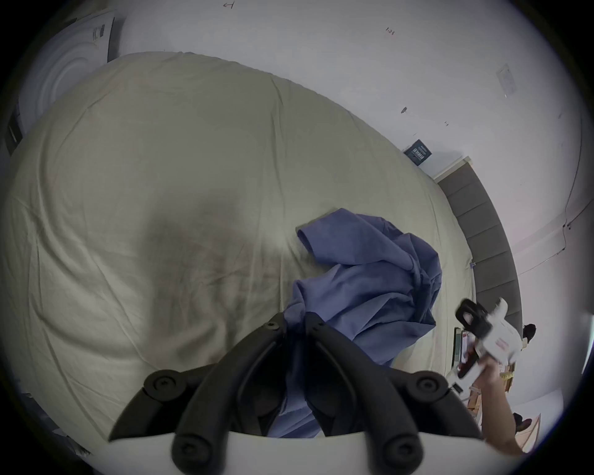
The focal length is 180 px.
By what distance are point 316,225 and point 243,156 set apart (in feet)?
0.512

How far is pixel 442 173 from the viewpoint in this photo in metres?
0.933

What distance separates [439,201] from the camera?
760mm

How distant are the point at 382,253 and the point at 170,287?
270 mm

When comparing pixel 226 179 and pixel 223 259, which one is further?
pixel 226 179

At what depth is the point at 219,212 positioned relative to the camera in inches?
7.77

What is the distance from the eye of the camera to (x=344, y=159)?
1.266 ft

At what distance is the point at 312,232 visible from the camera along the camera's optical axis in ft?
0.783

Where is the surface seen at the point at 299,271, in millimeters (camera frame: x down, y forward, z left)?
(42, 219, -3)

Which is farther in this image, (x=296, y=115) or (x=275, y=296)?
(x=296, y=115)

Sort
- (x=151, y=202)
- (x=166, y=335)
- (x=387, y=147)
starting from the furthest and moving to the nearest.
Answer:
(x=387, y=147) > (x=151, y=202) > (x=166, y=335)

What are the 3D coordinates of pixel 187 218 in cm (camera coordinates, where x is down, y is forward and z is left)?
(-2.2, 17.6, 12.6)

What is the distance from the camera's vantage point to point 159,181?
17.1cm

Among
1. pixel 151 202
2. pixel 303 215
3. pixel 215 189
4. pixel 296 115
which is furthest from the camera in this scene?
pixel 296 115

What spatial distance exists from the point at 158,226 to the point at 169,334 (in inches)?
4.55

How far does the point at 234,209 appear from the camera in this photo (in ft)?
0.682

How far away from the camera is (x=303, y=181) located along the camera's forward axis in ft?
0.931

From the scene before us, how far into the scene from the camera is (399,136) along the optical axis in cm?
80.2

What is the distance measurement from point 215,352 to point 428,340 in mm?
466

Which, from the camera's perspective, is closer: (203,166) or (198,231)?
(198,231)

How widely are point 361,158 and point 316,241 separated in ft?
1.138

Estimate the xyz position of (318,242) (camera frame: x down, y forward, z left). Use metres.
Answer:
(0.006, 0.235, -0.028)

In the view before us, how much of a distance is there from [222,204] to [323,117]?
0.454 m
